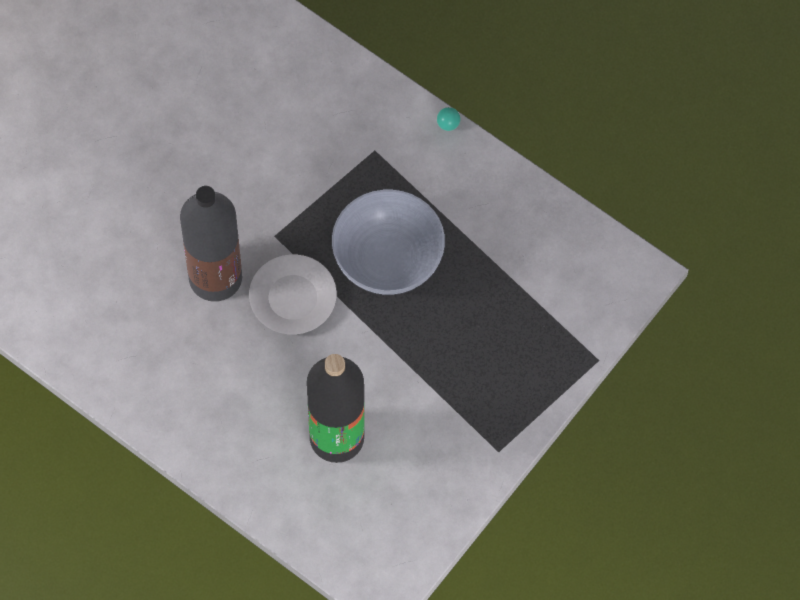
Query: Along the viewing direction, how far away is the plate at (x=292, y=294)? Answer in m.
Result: Approx. 4.59 metres.
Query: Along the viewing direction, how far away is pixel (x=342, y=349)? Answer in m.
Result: Approx. 4.55 metres.
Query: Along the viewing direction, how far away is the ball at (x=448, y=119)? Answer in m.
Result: Approx. 4.68 metres.
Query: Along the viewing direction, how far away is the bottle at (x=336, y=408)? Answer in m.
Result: Approx. 4.26 metres.
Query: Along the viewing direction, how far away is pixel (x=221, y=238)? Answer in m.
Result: Approx. 4.37 metres.
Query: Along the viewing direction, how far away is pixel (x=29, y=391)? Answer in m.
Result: Approx. 5.54 metres.
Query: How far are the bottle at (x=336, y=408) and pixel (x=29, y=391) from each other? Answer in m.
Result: Approx. 1.43 metres.
